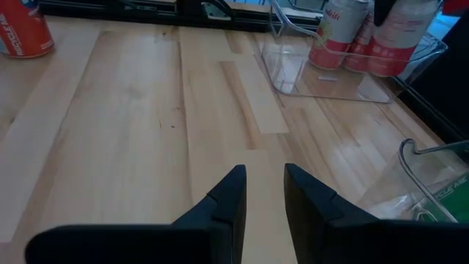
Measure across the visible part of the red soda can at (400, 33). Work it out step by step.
Physical size ≈ 5.8 cm
Edge pixels: (383, 24), (417, 43)
Size in pixels = √((417 - 383)² + (43 - 24)²) = 39 px
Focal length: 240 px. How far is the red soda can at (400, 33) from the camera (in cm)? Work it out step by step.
Depth = focal length × physical size / size in pixels = 240 × 5.8 / 39 = 35.7 cm
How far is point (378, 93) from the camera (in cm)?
43.2
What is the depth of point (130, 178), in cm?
23.7
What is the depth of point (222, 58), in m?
0.429
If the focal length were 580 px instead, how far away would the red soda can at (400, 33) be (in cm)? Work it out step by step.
Depth = focal length × physical size / size in pixels = 580 × 5.8 / 39 = 86.3 cm
